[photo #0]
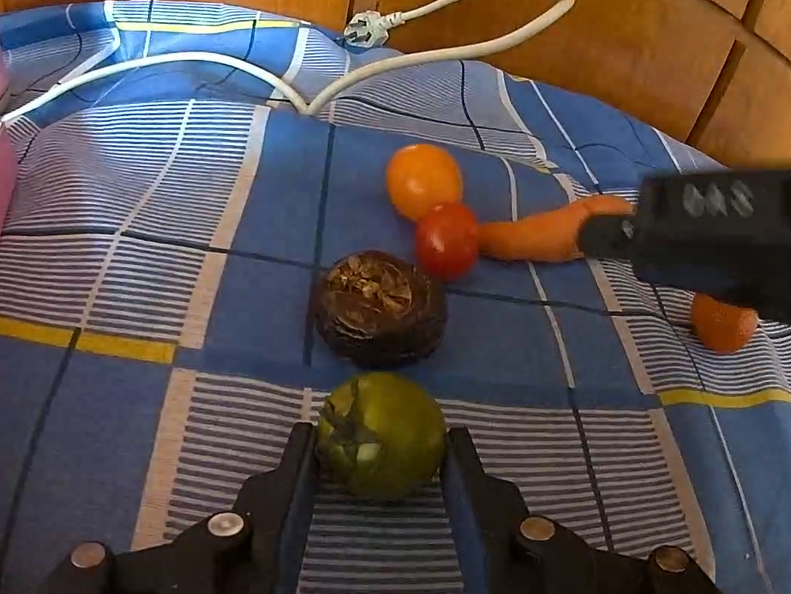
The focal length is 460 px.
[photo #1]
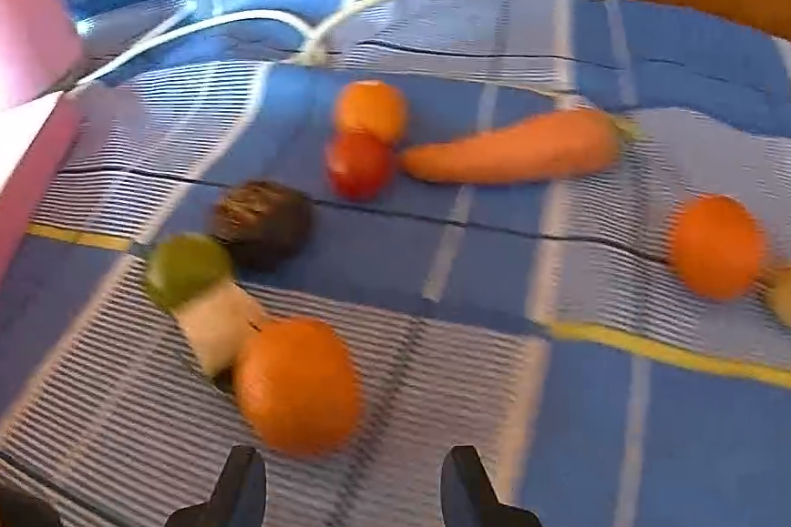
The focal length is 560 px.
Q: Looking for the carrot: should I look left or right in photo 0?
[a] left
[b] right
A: [b]
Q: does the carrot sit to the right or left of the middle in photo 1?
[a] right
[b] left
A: [a]
